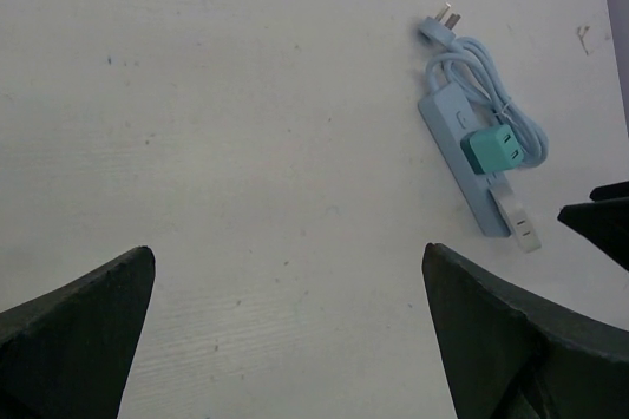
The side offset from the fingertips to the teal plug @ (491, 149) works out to 17.9 cm right.
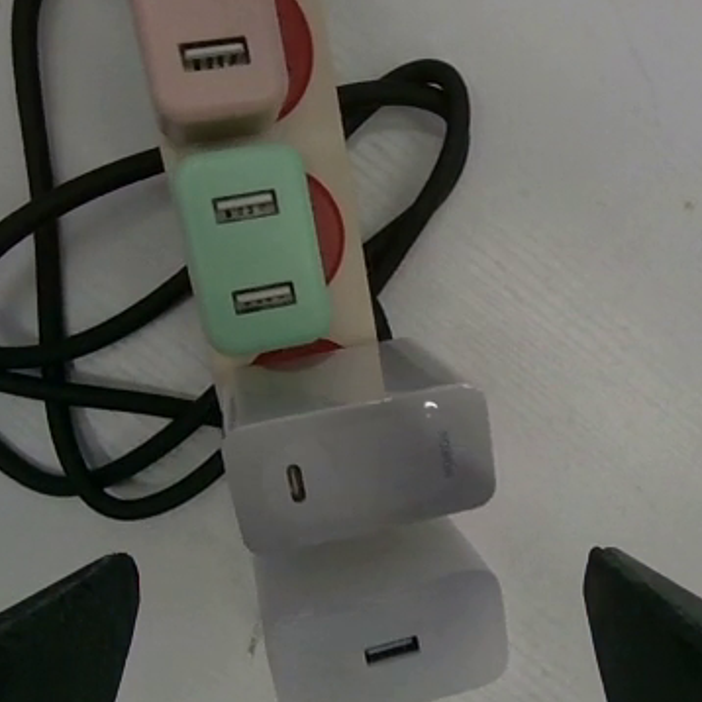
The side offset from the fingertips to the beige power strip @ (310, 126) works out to 1.5 cm left.
